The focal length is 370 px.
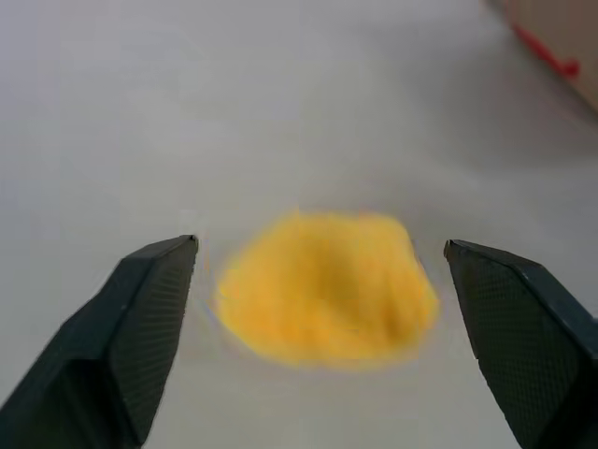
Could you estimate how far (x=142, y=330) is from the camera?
6.6 cm

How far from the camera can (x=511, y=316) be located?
0.238 ft

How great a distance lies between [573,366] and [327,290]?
2.99 inches

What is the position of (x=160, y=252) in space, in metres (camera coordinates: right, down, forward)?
(-0.030, 0.006, 0.081)

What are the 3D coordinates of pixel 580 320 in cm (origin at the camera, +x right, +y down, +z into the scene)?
(4.7, 1.6, 6.1)

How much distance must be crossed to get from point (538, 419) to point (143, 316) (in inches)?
2.90

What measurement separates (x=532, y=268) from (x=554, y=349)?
0.054 feet

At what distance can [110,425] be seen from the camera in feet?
0.203

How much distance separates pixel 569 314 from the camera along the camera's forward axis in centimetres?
6.2

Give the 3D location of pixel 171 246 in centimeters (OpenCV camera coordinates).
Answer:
(-3.0, 0.5, 8.8)

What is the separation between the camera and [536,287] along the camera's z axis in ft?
0.217

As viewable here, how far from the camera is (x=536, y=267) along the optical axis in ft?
0.238

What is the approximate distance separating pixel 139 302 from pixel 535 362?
7.2 centimetres

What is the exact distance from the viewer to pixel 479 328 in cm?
8.6

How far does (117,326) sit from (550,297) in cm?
7.4

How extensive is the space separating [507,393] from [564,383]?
0.055 ft

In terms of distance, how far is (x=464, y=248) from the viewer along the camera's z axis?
0.304ft

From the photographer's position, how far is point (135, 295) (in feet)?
0.210
